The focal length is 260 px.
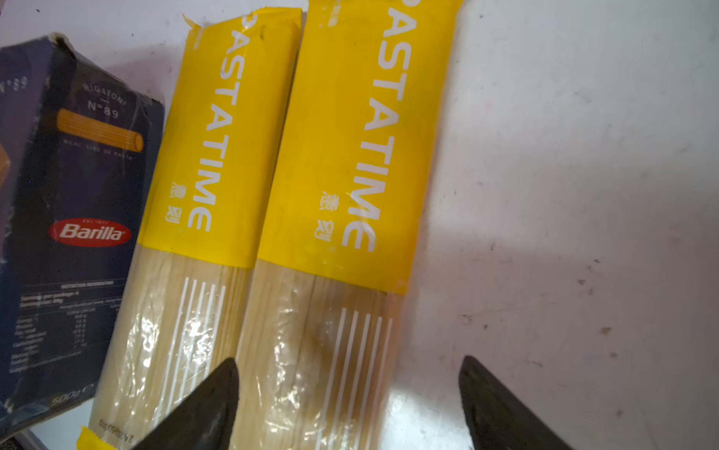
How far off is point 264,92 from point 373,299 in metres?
0.125

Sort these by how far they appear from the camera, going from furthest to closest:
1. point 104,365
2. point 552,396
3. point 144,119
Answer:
1. point 144,119
2. point 104,365
3. point 552,396

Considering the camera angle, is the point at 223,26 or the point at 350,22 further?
the point at 223,26

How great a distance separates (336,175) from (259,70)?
3.17 inches

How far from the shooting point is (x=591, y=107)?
12.8 cm

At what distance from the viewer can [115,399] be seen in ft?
0.465

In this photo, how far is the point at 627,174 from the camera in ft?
0.400

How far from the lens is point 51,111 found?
13.1 cm

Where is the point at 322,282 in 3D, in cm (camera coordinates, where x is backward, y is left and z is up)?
(-12.3, 1.8, -2.6)

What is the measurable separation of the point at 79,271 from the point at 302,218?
136mm

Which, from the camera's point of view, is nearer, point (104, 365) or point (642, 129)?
point (642, 129)

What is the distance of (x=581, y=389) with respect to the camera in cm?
11.7

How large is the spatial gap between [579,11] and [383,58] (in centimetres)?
10.0

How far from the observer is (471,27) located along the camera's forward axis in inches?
5.73

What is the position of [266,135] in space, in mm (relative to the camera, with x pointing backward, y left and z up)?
(-150, 55, 49)

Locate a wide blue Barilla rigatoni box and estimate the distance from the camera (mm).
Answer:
[69, 193], 137 mm

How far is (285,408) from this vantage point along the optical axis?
0.396 ft

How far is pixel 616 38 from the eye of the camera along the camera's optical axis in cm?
12.9
